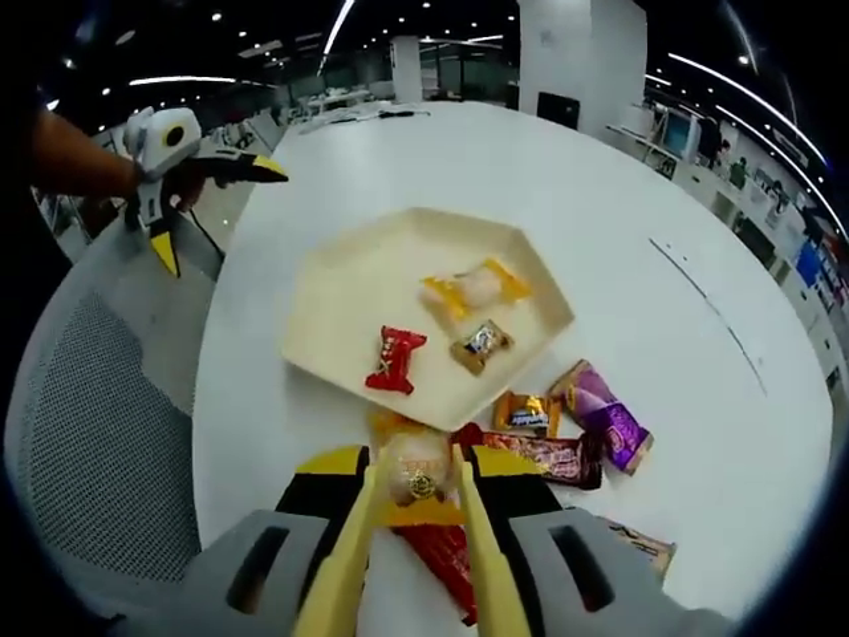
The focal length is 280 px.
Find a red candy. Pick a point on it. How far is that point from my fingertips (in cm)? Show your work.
Where the fingertips would meet: at (442, 439), depth ≈ 12.8 cm
Red candy: at (395, 358), depth ≈ 17.5 cm
Ahead = object depth − fingertip depth = 17.5 − 12.8 = 4.7 cm
Right of the fingertips ≈ -2.6 cm
Down from the fingertips ≈ -3.4 cm
Total distance = √(ahead² + right² + down²) = √(4.7² + (-2.6)² + (-3.4)²) = 6.4 cm
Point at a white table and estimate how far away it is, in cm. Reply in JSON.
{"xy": [531, 173], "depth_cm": 43.1}
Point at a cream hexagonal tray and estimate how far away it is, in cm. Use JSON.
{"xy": [342, 299], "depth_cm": 23.0}
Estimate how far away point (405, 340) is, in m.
0.180
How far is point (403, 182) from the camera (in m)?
0.399
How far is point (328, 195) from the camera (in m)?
0.391
